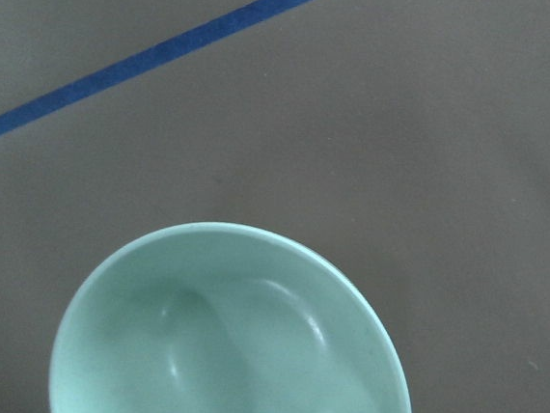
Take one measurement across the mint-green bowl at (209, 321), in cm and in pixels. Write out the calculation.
True size: about 12.0 cm
Opposite edges: (62, 322), (380, 322)
Size in pixels = 380 - 62 = 318 px
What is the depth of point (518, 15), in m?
0.19
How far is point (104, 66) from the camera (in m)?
0.22
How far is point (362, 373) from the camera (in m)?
0.19
